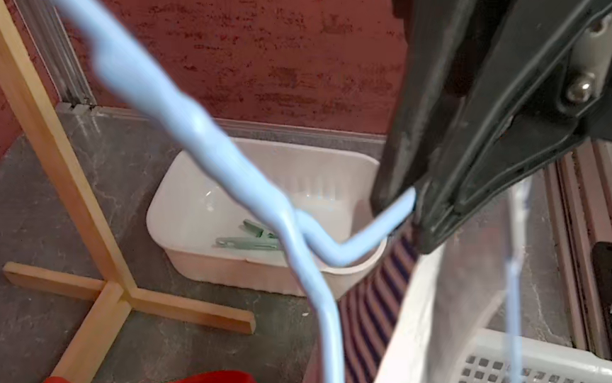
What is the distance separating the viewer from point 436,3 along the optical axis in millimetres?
127

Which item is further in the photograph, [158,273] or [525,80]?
[158,273]

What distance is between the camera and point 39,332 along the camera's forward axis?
485mm

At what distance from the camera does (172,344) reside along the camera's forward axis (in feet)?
1.53

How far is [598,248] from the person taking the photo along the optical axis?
513mm

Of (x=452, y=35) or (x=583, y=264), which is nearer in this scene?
(x=452, y=35)

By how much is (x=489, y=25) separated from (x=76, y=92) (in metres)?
0.79

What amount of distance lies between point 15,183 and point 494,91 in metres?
0.67

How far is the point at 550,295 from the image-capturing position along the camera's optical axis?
19.25 inches

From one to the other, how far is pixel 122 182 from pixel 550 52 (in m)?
0.60

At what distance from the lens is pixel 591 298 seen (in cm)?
48.0

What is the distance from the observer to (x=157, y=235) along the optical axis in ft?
1.57

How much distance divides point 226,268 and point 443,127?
38.7 centimetres

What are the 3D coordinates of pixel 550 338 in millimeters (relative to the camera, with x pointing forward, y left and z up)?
(451, -247, -139)

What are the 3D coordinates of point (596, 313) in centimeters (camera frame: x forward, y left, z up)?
(46.2, -30.0, -11.8)

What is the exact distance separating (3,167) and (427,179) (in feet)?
2.27

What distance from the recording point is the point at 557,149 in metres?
0.15

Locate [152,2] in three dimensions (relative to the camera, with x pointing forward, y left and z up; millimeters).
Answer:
(704, 202, 227)

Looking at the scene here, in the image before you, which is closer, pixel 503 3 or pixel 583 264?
pixel 503 3

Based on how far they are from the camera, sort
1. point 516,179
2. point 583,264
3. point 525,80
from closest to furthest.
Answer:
point 525,80, point 516,179, point 583,264

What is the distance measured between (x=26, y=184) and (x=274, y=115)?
1.151ft

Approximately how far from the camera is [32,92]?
1.111ft

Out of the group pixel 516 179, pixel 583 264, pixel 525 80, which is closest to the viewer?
pixel 525 80
